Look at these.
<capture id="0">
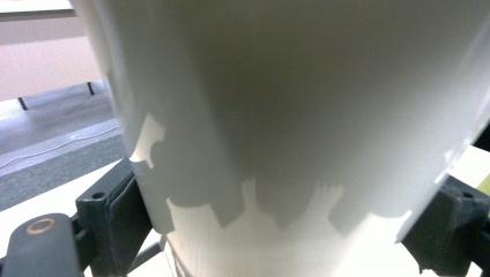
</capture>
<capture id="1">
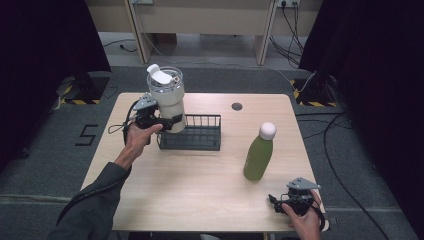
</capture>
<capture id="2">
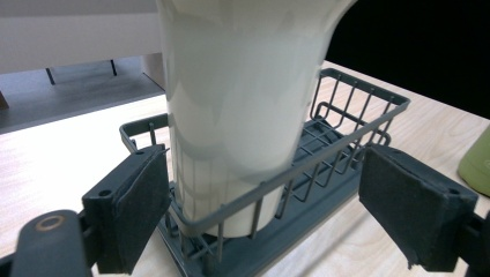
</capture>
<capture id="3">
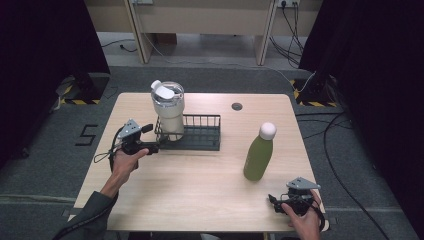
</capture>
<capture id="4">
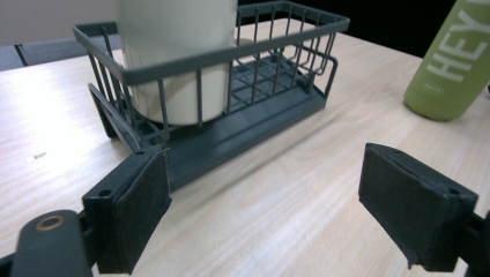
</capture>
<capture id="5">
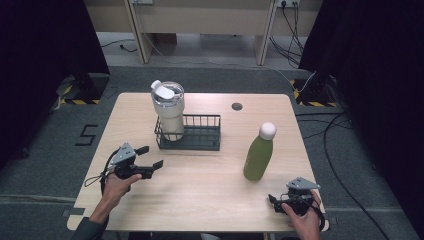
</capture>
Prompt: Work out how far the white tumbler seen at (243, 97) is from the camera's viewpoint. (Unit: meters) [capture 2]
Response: 0.10

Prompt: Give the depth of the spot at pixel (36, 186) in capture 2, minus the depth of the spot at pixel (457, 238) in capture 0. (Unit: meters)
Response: 0.18

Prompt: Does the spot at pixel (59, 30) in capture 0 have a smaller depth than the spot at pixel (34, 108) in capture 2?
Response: yes

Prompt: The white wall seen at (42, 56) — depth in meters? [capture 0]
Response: 1.19

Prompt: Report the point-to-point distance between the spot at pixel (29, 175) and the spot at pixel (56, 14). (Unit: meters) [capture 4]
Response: 1.49

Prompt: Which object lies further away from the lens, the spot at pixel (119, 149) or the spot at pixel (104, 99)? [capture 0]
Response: spot at pixel (104, 99)

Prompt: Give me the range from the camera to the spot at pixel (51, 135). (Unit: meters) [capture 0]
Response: 1.52

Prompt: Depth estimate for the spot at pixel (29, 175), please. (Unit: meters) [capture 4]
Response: 0.20

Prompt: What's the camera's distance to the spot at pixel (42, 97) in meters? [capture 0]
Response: 1.89

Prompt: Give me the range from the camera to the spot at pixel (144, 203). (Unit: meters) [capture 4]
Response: 0.07

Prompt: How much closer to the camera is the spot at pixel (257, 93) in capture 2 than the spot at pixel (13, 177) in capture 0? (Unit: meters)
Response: 1.13

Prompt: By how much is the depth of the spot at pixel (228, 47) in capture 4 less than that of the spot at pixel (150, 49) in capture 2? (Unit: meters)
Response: 1.41

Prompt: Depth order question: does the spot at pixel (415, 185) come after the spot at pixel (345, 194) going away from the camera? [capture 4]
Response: no

